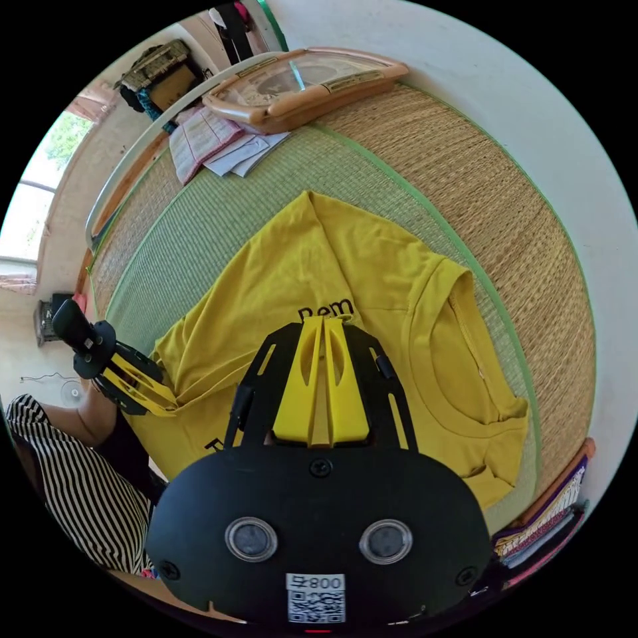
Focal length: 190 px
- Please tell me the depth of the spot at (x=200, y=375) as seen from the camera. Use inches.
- I'd estimate 9.2 in.
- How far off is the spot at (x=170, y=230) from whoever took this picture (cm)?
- Somewhere near 27.2 cm.
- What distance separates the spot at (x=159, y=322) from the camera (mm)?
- Approximately 282 mm.
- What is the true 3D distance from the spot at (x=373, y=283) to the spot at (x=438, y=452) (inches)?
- Looks like 10.1 in.
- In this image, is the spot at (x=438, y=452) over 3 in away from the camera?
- Yes.
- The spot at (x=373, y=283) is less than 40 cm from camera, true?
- Yes.
